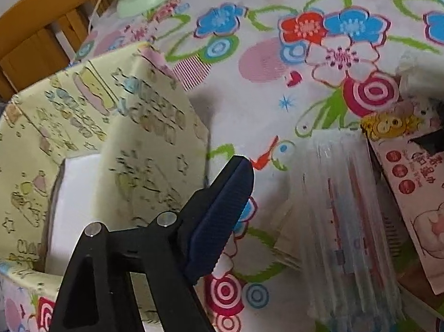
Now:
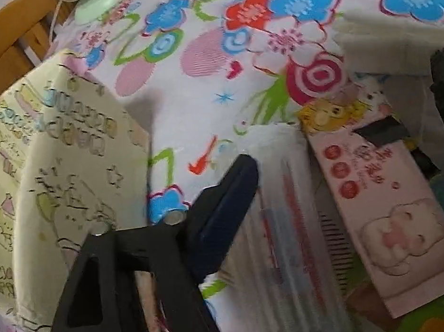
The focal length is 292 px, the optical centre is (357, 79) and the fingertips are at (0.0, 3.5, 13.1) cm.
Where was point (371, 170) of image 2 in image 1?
[425, 172]
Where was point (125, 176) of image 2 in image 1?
[190, 165]
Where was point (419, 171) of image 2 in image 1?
out of view
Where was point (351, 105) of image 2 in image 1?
[408, 118]
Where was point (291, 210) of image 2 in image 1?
[356, 201]
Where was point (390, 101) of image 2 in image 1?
[440, 117]
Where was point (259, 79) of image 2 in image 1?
[318, 89]
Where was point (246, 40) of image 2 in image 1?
[303, 53]
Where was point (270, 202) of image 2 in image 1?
[337, 193]
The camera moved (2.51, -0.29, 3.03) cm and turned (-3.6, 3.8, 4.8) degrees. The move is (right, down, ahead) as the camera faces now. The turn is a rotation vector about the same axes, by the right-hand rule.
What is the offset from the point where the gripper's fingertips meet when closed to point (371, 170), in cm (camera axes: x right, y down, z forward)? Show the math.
Same point in image 1: (425, 172)
Lens distortion: too large to triangulate
Depth by eye: about 12.6 cm
Right of the camera: about 0.6 cm
Down from the camera: about 4.1 cm
Offset = (right, down, depth) - fingertips = (0.6, 4.1, 12.6) - (0.0, 3.5, 13.1) = (0.6, 0.6, -0.5) cm
Between the fingers? yes
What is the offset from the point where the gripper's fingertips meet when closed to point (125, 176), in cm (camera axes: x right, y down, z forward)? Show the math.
Same point in image 1: (190, 165)
Lens distortion: too large to triangulate
Depth by eye: about 12.7 cm
Right of the camera: about -14.0 cm
Down from the camera: about 5.8 cm
Offset = (right, down, depth) - fingertips = (-14.0, 5.8, 12.7) - (0.0, 3.5, 13.1) = (-14.0, 2.3, -0.4) cm
Between the fingers? no
